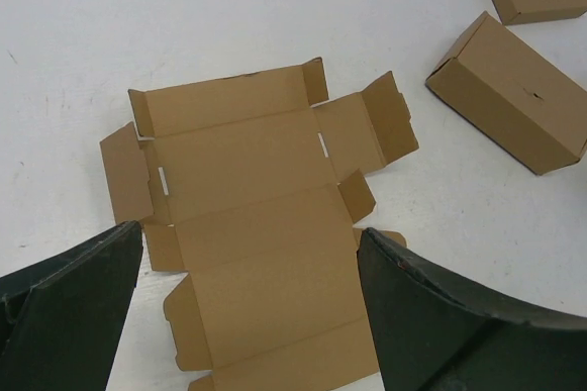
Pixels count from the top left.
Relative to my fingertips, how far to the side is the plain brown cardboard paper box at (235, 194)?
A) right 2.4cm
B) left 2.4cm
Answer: B
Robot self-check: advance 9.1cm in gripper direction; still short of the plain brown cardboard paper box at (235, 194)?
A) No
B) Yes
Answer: B
